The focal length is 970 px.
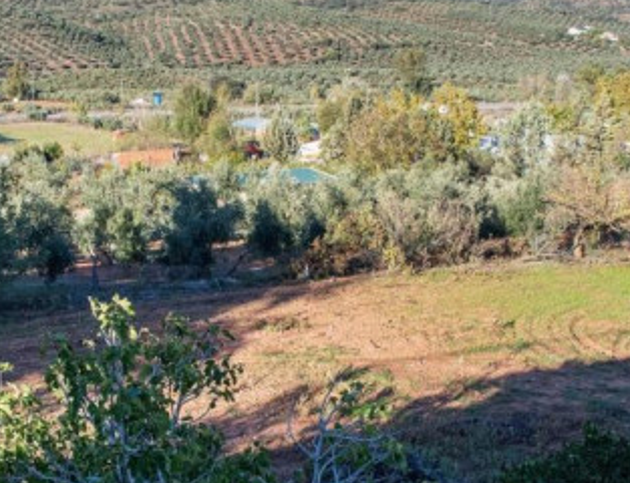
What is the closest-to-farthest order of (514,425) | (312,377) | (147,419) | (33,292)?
1. (147,419)
2. (514,425)
3. (312,377)
4. (33,292)

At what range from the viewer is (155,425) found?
510cm

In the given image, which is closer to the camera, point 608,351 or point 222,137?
point 608,351

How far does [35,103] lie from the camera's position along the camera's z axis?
223ft

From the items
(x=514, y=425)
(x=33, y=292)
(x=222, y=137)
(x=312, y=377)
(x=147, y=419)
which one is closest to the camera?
(x=147, y=419)

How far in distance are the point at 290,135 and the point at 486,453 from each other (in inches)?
1540

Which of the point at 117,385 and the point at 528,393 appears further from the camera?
the point at 528,393

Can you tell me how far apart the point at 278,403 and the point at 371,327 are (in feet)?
15.0

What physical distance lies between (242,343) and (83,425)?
34.5 ft

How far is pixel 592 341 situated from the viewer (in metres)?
16.0

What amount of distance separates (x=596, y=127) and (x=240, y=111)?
3352cm

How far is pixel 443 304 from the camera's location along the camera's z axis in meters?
18.3

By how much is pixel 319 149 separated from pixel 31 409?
43704 mm

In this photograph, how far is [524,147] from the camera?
33.1 metres

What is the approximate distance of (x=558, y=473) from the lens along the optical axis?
5.81 m

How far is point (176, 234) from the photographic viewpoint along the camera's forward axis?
23033 millimetres

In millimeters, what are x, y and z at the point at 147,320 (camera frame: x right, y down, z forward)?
(-3048, 1448, 17483)

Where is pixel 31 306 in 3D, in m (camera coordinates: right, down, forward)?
(-5.86, 1.35, 19.73)

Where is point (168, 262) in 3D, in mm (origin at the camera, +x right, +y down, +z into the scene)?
(-3638, 526, 23853)

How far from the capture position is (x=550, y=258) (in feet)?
77.2

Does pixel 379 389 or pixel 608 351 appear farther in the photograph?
pixel 608 351

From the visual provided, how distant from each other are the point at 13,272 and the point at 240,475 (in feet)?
62.1

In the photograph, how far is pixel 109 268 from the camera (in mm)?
25547
